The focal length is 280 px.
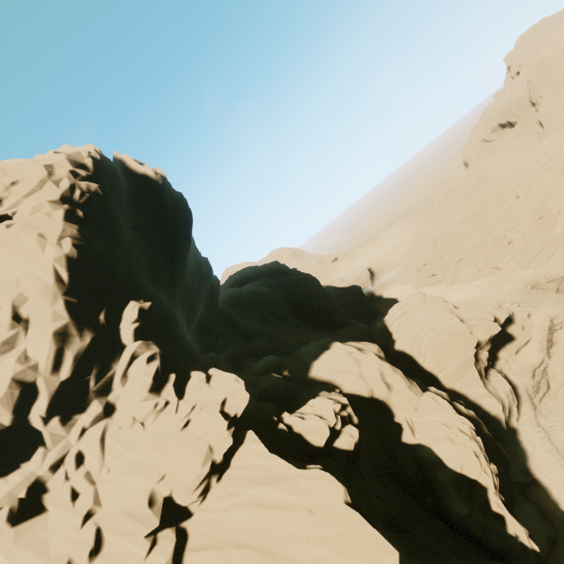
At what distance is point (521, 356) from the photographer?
106 ft

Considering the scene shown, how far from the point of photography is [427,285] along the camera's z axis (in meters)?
56.8

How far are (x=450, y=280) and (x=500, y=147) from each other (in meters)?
28.3

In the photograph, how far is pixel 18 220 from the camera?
47.2 feet

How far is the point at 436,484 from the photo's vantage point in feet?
57.0

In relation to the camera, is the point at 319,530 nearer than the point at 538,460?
Yes

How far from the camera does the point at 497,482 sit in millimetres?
17266

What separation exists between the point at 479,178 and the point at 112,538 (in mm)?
66446

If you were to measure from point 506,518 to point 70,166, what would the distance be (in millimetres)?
32184

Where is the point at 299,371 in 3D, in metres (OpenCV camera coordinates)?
(1.42, 7.41, 23.36)

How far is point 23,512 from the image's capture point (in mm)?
12555

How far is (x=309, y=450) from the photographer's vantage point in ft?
49.5

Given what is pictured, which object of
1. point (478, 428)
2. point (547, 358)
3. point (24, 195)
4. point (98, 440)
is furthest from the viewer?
point (547, 358)

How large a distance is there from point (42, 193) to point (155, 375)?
11.6m

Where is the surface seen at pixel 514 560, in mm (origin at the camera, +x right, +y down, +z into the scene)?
(12081, 14466, 14672)

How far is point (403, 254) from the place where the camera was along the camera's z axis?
79.8 metres

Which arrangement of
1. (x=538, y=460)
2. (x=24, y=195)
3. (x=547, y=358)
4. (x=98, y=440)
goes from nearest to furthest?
(x=98, y=440)
(x=24, y=195)
(x=538, y=460)
(x=547, y=358)

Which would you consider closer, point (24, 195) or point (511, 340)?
point (24, 195)

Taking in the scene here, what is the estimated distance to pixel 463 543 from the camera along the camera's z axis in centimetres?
1523

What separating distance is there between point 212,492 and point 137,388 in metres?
6.16

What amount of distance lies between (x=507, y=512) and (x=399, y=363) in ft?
57.6

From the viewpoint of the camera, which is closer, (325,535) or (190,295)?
(325,535)

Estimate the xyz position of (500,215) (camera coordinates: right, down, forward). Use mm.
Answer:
(37246, -11362, 48156)
